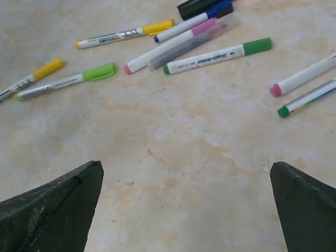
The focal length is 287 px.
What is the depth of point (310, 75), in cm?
27.8
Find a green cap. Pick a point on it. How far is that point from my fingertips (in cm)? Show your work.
Where the fingertips would meet: at (186, 169), depth: about 14.9 cm
Green cap: at (258, 47), depth: about 30.9 cm
Forward = object depth - fingertip depth = 30.9 - 14.9 = 16.0 cm
Right of the fingertips: about 7.3 cm
Down from the fingertips: about -11.0 cm
Distance = sqrt(forward^2 + right^2 + down^2) = sqrt(16.0^2 + 7.3^2 + (-11.0)^2) = 20.7 cm
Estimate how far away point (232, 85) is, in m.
0.302
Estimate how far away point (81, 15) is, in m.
0.426
